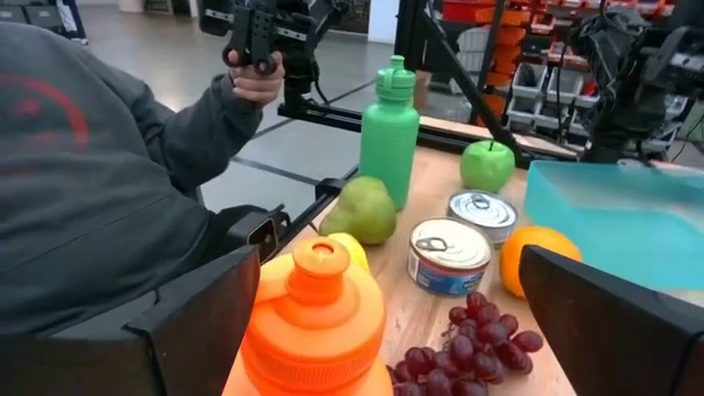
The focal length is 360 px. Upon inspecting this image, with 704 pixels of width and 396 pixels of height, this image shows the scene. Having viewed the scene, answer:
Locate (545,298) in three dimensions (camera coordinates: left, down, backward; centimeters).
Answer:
(-5.0, 2.6, -9.3)

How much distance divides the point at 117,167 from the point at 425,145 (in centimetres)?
51.5

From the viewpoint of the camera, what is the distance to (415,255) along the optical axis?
1.197 feet

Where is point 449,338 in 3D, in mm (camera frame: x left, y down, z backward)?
(-82, 118, -304)

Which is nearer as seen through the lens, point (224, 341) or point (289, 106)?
point (224, 341)

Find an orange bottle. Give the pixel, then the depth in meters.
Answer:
[314, 331], 0.112 meters

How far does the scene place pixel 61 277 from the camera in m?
0.381

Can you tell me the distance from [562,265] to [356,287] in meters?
0.065

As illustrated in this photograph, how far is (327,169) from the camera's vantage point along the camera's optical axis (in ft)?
8.189

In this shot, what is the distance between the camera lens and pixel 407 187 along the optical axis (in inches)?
19.24

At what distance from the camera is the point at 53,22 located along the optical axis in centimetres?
409.0

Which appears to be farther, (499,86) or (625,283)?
(499,86)

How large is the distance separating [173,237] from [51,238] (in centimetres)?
15.5

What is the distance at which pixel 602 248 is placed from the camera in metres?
0.370

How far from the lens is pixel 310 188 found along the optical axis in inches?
88.55

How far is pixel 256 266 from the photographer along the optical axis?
0.106 m

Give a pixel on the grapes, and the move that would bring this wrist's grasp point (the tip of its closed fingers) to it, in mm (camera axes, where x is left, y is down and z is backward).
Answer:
[468, 352], offset (-72, 92, -147)

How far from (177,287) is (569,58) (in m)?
2.318

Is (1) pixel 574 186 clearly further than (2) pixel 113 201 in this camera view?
Yes
